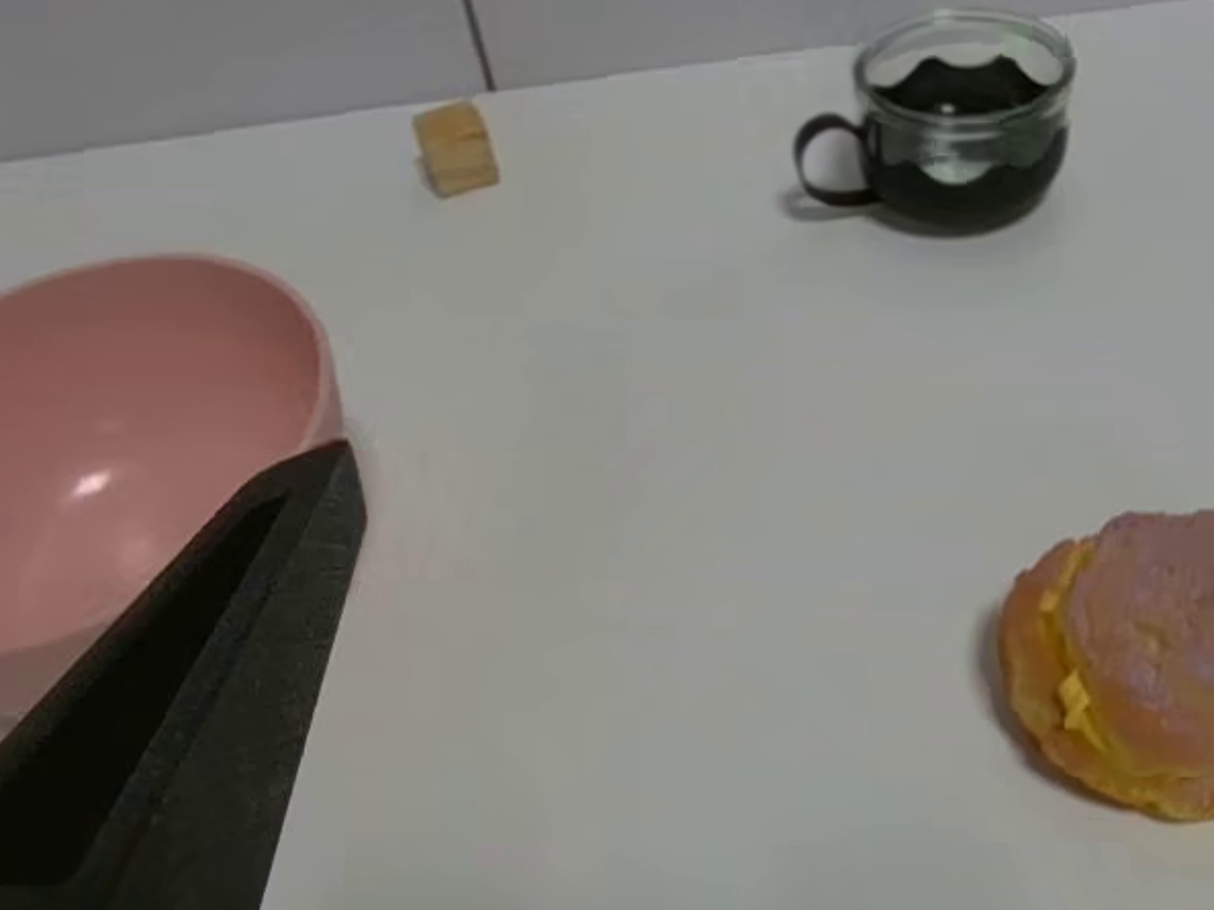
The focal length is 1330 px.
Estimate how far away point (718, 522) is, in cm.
40.3
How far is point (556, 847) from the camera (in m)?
0.336
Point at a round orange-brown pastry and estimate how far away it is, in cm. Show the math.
Location: (1174, 659)
Endpoints: (1163, 514), (1179, 820)
Apparent span = √((1179 - 1163)² + (820 - 514)²) = 306 px
Actual span ≈ 7.2 cm
Distance from the camera = focal length · actual span / apparent span = 1330 · 7.2 / 306 = 31.3 cm
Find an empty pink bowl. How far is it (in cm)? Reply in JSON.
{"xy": [43, 459], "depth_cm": 41.5}
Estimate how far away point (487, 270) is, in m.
0.501
